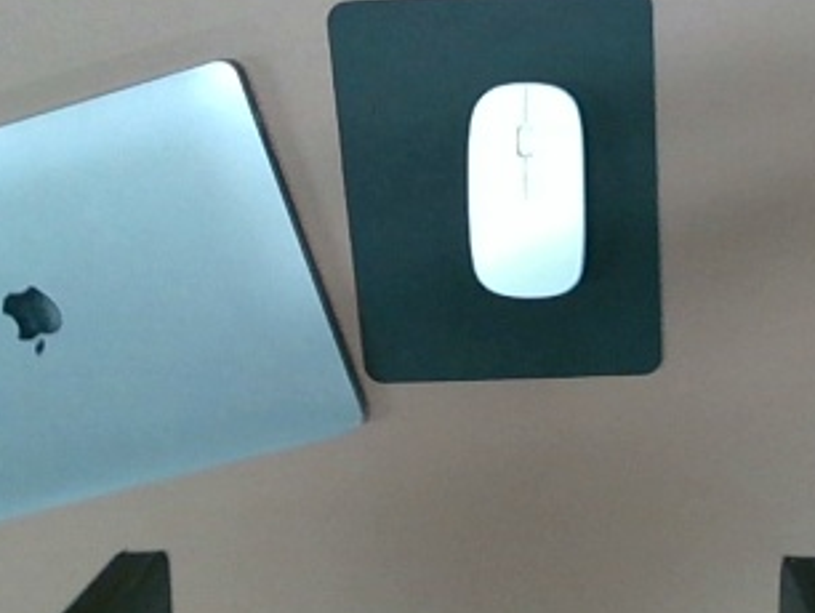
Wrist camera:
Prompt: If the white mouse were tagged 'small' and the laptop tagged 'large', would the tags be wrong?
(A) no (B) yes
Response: (A)

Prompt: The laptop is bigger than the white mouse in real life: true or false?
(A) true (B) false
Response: (A)

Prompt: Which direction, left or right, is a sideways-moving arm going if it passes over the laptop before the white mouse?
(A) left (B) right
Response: (B)

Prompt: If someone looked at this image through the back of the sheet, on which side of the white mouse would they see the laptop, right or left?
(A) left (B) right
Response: (B)

